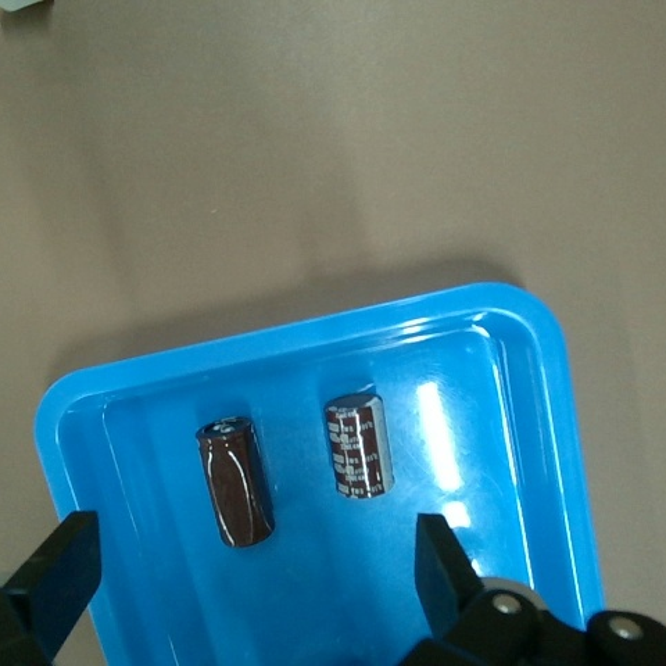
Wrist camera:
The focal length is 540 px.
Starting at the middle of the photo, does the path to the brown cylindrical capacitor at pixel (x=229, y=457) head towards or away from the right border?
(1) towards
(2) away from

2

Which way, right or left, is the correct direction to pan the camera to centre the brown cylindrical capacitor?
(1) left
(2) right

1

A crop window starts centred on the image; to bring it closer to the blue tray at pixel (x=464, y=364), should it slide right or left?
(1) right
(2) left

1

